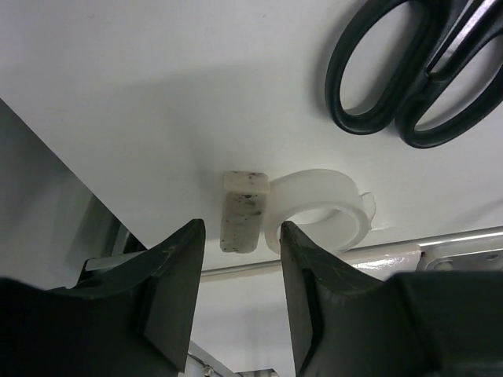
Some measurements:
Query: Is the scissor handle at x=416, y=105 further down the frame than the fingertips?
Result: no
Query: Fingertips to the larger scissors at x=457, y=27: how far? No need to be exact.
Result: approx. 0.11 m
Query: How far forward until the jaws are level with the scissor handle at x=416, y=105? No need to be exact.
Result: approx. 0.01 m
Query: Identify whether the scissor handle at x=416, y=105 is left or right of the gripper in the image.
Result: right
